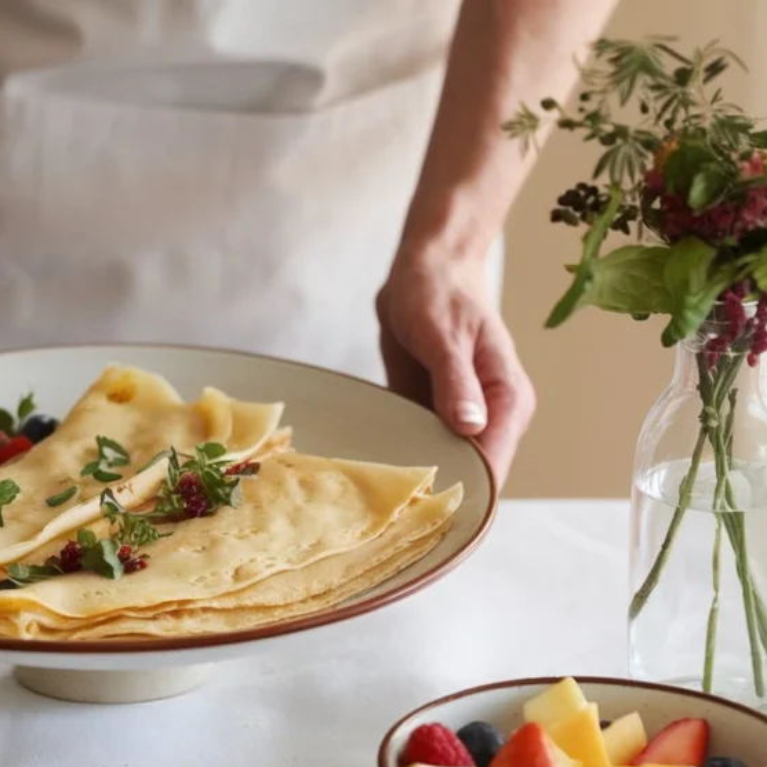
Q: Report the depth value at the glass bottle vase at pixel <719, 530>. Answer in cm. Tell me briefly.
A: Its depth is about 105 cm.
Q: Report the depth value at the folded crepe at pixel <237, 560>. Answer in cm. Tell me briefly.
A: Its depth is about 110 cm.
Q: Report the depth value at the surface at <356, 766>. Answer in cm. Tell me briefly.
A: Its depth is about 106 cm.
Q: Report the depth value at the surface at <575, 20>. Answer in cm. Tell me briefly.
A: Its depth is about 141 cm.
Q: Report the depth value at the surface at <236, 100>. Answer in cm. Tell me briefly.
A: Its depth is about 150 cm.
Q: Report the depth value at the surface at <569, 17>. Answer in cm. Tell me briefly.
A: Its depth is about 140 cm.
Q: Taking depth into account, what's the distance between the folded crepe at pixel <237, 560> and the glass bottle vase at pixel <719, 530>? Answer in cm. Tell me briefly.
A: Roughly 20 cm in a straight line.
